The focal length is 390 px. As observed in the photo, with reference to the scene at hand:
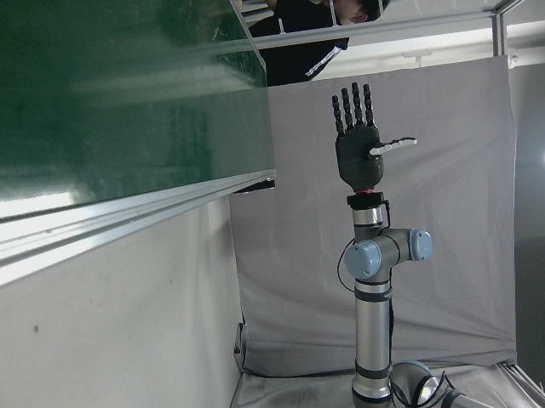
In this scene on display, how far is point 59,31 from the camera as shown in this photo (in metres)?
0.152

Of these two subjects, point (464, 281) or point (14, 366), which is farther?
point (464, 281)

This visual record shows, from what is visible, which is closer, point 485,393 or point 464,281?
point 485,393

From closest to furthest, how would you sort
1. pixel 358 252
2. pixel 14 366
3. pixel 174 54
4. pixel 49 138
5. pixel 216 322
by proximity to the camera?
pixel 49 138 < pixel 174 54 < pixel 14 366 < pixel 358 252 < pixel 216 322

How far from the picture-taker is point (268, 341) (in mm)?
1391

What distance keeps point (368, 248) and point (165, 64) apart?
64.3 centimetres

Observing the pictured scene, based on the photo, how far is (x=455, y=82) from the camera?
4.035ft

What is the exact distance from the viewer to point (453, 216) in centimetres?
128.3

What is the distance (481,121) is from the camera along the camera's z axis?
4.064 ft

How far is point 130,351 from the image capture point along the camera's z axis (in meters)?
0.588

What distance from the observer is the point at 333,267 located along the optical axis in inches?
52.64

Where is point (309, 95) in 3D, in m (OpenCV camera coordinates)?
(0.116, -0.350, 1.268)

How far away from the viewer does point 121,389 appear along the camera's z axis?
1.816 ft

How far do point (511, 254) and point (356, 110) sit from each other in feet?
2.617

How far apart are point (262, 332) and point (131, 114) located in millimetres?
1293

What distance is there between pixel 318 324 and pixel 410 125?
73.9 cm

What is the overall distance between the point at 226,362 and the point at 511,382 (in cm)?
89.1

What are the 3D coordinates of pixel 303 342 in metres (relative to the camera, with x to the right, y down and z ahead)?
(0.105, 0.490, 1.378)

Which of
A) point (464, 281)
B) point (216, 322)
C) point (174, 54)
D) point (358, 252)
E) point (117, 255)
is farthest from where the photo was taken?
point (464, 281)

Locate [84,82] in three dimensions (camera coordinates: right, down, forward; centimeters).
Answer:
(-8.0, -5.2, 16.6)

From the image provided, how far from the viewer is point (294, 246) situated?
1.341 meters

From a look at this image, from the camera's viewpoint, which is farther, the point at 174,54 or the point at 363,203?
the point at 363,203

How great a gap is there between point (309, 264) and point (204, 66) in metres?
1.040
